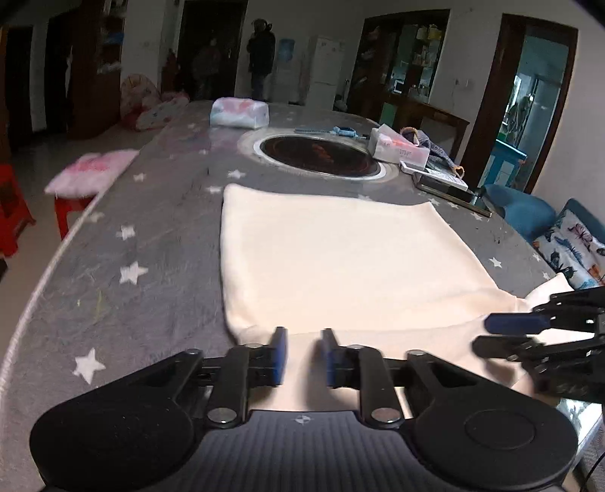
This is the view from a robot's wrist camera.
1. Pixel (67, 331) is how far from the camera?
14 cm
2. Quick check: how far is pixel (535, 241) from pixel (441, 465)?
171 cm
3. what depth is pixel (467, 238) at
34 cm
4. How far from pixel (384, 263) is pixel (437, 99)?
313 cm
